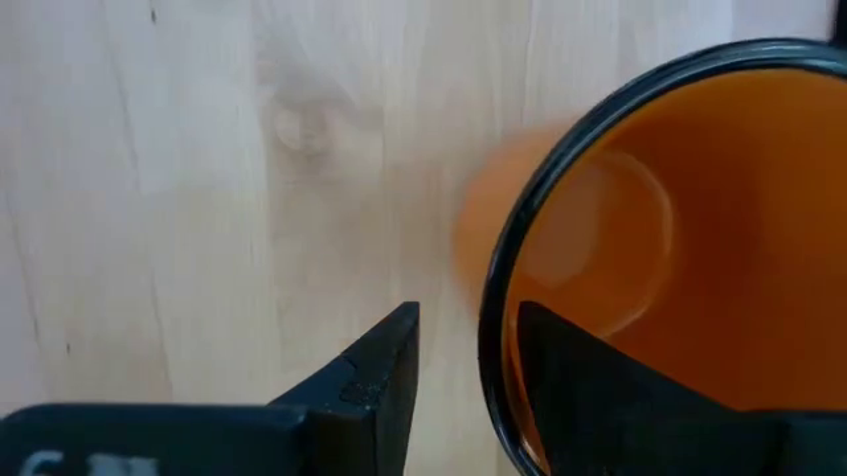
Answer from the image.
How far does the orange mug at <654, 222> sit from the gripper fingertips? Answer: 4.2 inches.
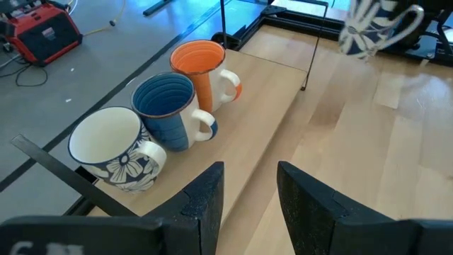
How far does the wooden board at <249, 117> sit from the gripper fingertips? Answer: 11.8 inches.
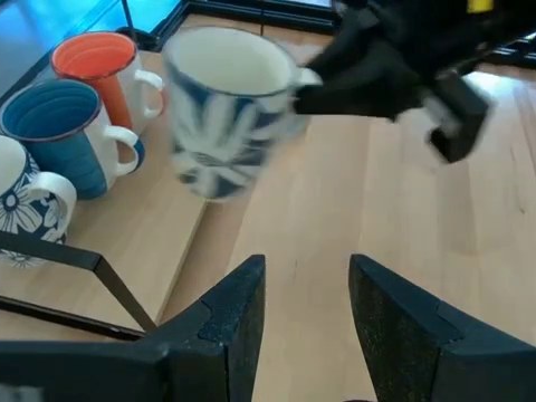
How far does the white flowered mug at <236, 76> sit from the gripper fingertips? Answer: 7.4 inches.
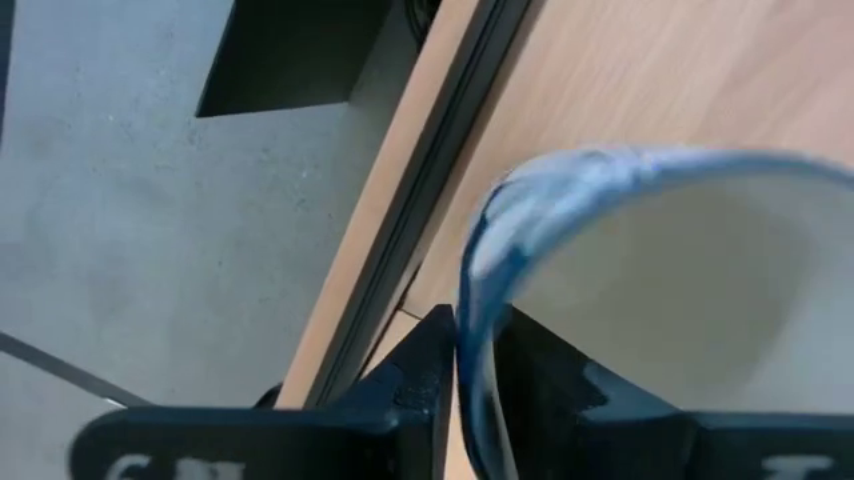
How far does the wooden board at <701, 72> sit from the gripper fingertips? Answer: 5.0 inches.
